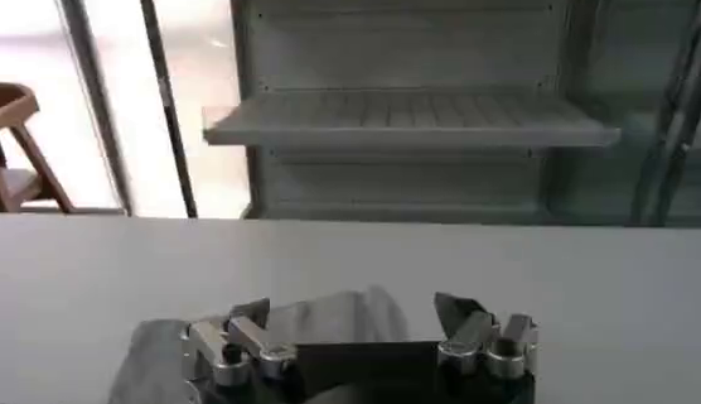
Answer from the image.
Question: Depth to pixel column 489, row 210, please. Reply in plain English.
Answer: 134.2 cm.

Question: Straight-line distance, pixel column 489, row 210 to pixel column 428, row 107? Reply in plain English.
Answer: Somewhere around 46.0 cm.

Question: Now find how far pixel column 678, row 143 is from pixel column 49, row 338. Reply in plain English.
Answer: About 97.7 cm apart.

